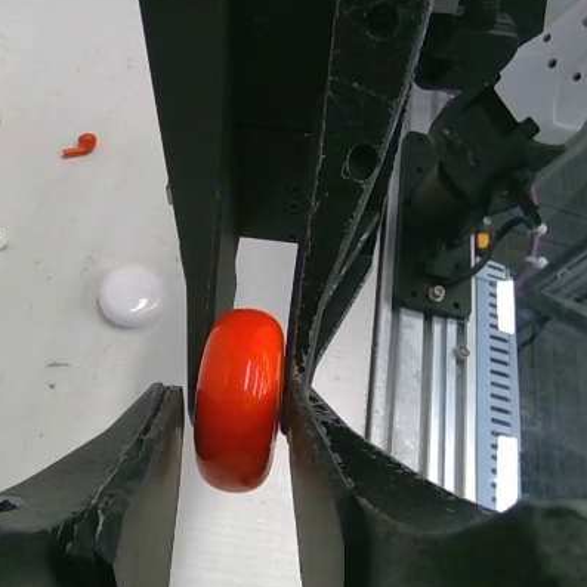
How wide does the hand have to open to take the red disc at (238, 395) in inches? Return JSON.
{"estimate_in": 0.8}
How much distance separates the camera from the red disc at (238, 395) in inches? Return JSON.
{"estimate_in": 5.4}
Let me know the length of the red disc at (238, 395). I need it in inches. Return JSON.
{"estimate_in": 1.8}
